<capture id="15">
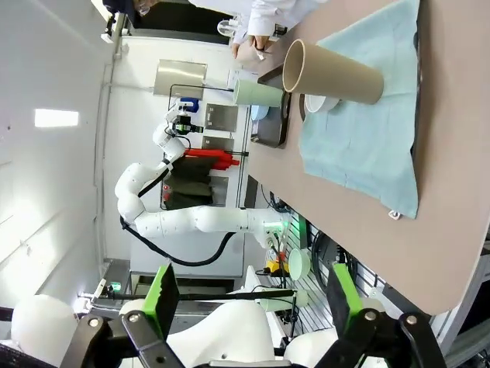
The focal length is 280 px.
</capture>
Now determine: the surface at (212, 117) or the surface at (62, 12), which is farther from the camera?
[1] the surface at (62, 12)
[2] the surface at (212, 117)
2

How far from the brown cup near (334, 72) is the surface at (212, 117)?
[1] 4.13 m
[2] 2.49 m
1

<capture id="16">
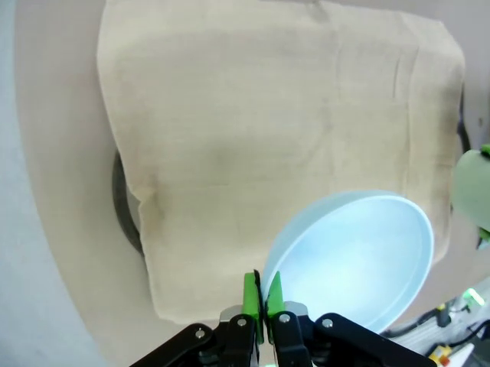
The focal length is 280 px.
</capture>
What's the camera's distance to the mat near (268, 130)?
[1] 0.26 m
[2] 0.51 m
1

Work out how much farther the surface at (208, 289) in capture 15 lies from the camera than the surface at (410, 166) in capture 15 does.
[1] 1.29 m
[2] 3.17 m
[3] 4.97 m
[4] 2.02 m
3

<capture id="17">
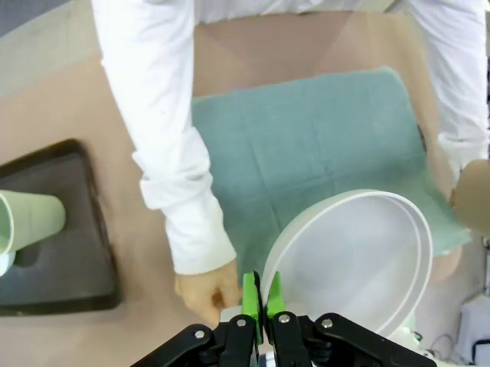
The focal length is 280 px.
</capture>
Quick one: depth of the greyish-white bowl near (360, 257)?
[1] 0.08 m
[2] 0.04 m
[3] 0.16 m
3

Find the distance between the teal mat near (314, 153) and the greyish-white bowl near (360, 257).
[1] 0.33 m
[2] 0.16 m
1

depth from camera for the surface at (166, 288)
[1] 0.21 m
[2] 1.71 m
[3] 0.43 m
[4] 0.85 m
3

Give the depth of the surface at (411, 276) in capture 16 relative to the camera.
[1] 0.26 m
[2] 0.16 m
2

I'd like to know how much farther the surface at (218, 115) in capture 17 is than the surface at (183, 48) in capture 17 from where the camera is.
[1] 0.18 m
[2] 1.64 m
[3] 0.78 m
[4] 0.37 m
1

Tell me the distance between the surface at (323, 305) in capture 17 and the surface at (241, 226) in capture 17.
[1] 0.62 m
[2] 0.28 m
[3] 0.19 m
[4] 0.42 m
2

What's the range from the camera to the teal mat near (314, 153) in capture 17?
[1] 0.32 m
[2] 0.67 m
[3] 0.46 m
3

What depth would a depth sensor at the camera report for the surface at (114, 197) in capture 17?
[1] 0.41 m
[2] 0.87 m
1

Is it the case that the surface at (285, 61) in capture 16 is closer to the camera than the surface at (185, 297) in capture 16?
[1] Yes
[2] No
1

